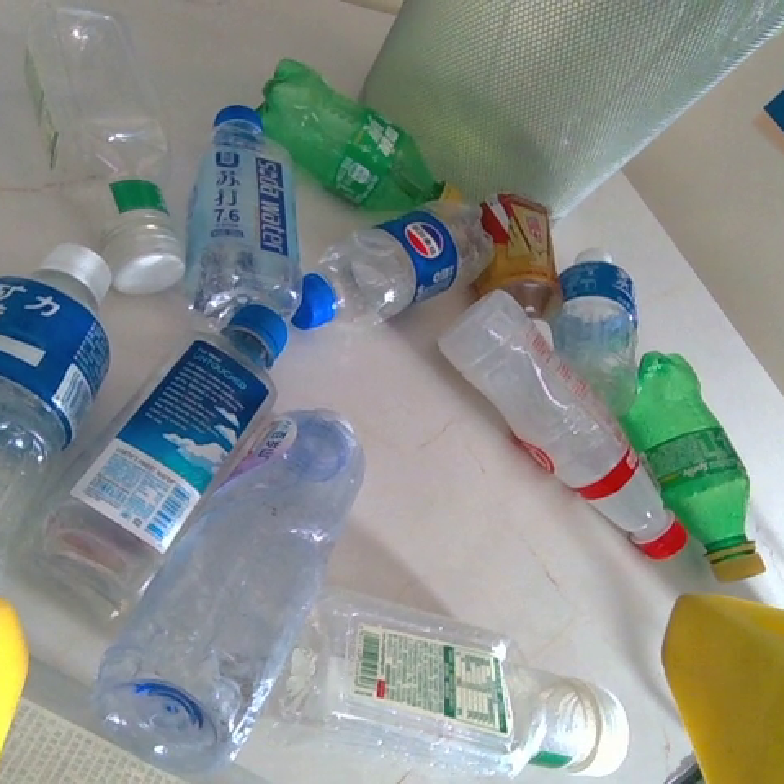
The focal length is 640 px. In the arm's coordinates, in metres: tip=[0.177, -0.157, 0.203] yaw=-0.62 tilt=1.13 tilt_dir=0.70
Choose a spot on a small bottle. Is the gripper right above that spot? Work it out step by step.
Small bottle: pixel (191, 668)
Spot straight below the gripper: (148, 734)
Error right in the picture ≈ 0.005 m
Error up in the picture ≈ 0.015 m
Picture right, in the arm's axes = (cos(yaw), sin(yaw)) = (cos(-0.62), sin(-0.62)) = (0.814, -0.581)
Picture up, in the arm's axes = (-sin(yaw), cos(yaw)) = (0.581, 0.814)
Move = error right · picture right + error up · picture up = 0.005 · (0.814, -0.581) + 0.015 · (0.581, 0.814) = (0.013, 0.009) m
Target = tip + move = (0.177, -0.157) + (0.013, 0.009) = (0.190, -0.148) m
Length of the move = √(0.013² + 0.009²) = 0.016 m
Lined up (within 0.02 m)? 0.016 < 0.02, so yes
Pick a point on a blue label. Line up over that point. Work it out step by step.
Blue label: pixel (13, 327)
Spot straight below the gripper: (148, 734)
Error right in the picture ≈ -0.071 m
Error up in the picture ≈ 0.131 m
Picture right, in the arm's axes = (cos(yaw), sin(yaw)) = (cos(-0.62), sin(-0.62)) = (0.814, -0.581)
Picture up, in the arm's axes = (-sin(yaw), cos(yaw)) = (0.581, 0.814)
Move = error right · picture right + error up · picture up = -0.071 · (0.814, -0.581) + 0.131 · (0.581, 0.814) = (0.018, 0.148) m
Target = tip + move = (0.177, -0.157) + (0.018, 0.148) = (0.195, -0.009) m
Length of the move = √(0.018² + 0.148²) = 0.149 m
Lined up already (within 0.02 m)? 0.149 ≥ 0.02, so no
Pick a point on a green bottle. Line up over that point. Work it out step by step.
Green bottle: pixel (670, 425)
Spot straight below the gripper: (148, 734)
Error right in the picture ≈ 0.331 m
Error up in the picture ≈ 0.211 m
Picture right, in the arm's axes = (cos(yaw), sin(yaw)) = (cos(-0.62), sin(-0.62)) = (0.814, -0.581)
Picture up, in the arm's axes = (-sin(yaw), cos(yaw)) = (0.581, 0.814)
Move = error right · picture right + error up · picture up = 0.331 · (0.814, -0.581) + 0.211 · (0.581, 0.814) = (0.392, -0.021) m
Target = tip + move = (0.177, -0.157) + (0.392, -0.021) = (0.569, -0.178) m
Length of the move = √(0.392² + (-0.021)²) = 0.393 m
Lined up already (within 0.02 m)? 0.393 ≥ 0.02, so no
